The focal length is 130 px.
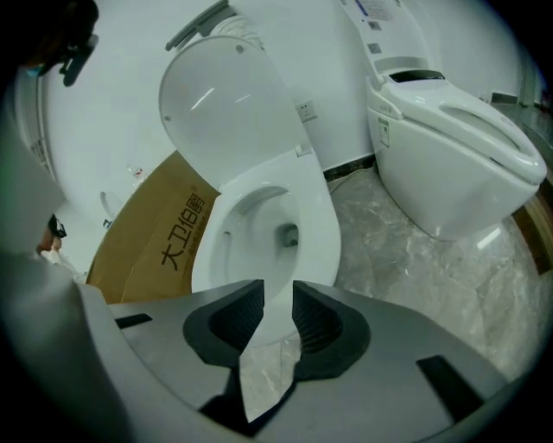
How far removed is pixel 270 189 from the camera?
0.360m

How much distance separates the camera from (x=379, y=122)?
0.324m

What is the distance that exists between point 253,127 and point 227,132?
73 mm

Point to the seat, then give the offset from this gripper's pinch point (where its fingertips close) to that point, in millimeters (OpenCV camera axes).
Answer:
[321,226], offset (75, -38, 90)

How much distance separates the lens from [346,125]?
0.519m

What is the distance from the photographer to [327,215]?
0.199 m

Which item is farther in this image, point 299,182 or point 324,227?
point 299,182

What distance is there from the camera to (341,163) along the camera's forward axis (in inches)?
27.14

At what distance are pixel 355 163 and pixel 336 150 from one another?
0.155 meters

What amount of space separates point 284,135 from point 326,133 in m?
0.402

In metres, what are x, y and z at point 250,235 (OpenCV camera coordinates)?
(-0.097, 0.067, 0.450)

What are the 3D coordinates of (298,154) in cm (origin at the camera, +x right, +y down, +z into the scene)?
(5.3, -15.8, 31.2)

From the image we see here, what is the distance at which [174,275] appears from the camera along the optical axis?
1.187ft

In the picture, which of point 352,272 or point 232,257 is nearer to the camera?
point 232,257

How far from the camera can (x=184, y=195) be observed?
49.4cm

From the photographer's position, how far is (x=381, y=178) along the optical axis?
57.7 centimetres

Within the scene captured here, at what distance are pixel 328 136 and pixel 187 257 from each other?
83.3 centimetres

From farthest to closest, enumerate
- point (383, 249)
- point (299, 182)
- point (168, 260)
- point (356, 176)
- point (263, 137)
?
point (356, 176), point (383, 249), point (168, 260), point (263, 137), point (299, 182)
